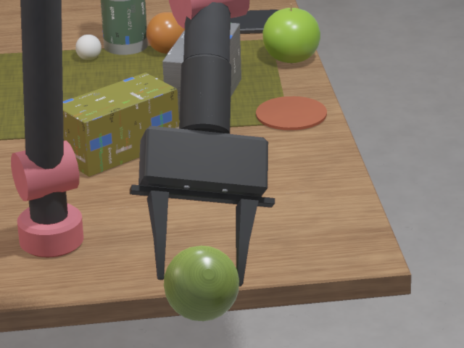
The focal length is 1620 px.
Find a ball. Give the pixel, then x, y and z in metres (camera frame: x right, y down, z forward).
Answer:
[88, 47], at (-0.195, -0.172, 2.198)

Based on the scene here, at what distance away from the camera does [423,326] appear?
9.920 feet

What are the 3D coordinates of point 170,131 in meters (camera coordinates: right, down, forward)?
(-0.053, -0.037, 1.414)

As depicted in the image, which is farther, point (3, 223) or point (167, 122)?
point (167, 122)

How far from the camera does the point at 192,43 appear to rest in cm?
145.1

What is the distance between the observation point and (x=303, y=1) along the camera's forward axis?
14.586ft

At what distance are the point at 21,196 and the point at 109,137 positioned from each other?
0.655 ft

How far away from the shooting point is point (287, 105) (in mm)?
2068

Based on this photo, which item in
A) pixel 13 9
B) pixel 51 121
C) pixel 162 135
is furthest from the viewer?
pixel 13 9

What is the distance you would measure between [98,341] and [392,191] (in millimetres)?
807

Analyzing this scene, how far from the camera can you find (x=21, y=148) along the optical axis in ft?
6.56

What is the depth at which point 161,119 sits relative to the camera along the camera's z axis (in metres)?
1.96

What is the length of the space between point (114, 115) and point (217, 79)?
0.49 meters

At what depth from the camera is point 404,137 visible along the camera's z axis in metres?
3.71

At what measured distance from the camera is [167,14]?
7.245ft

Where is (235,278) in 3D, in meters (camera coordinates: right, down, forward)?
(0.003, 0.088, 1.374)

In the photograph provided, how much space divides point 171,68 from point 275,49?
199 mm
